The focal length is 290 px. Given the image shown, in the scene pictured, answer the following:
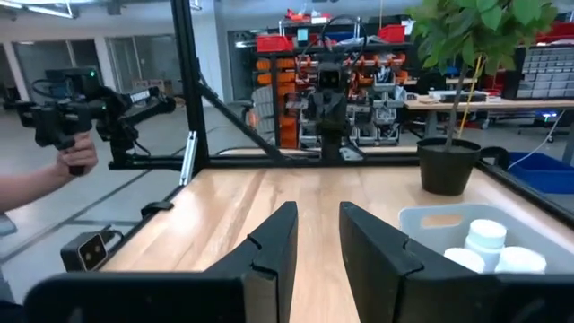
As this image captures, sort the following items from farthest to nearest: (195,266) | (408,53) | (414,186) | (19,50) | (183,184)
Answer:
(19,50), (408,53), (183,184), (414,186), (195,266)

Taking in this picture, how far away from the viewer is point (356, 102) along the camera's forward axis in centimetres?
61.7

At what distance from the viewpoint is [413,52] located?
2.264 metres

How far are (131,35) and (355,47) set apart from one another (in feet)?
13.649

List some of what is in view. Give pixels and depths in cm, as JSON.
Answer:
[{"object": "handle", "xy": [73, 135], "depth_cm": 60.9}]

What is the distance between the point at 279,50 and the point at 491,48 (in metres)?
2.325

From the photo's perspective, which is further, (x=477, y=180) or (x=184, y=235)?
(x=477, y=180)

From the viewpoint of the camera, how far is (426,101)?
2.338 meters

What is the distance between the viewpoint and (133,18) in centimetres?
465.8

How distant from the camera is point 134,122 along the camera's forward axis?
32.41 inches

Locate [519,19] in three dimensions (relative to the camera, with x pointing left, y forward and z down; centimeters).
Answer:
(-32.9, 40.7, -20.3)

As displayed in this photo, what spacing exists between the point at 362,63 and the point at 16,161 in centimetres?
398.2

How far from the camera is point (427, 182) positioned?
0.608 m

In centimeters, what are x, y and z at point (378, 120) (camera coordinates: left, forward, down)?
(-71.9, 228.3, -33.0)

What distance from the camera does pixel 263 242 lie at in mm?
72

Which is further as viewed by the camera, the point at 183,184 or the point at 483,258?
the point at 183,184

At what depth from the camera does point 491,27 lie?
0.403m

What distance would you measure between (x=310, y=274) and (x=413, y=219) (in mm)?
156
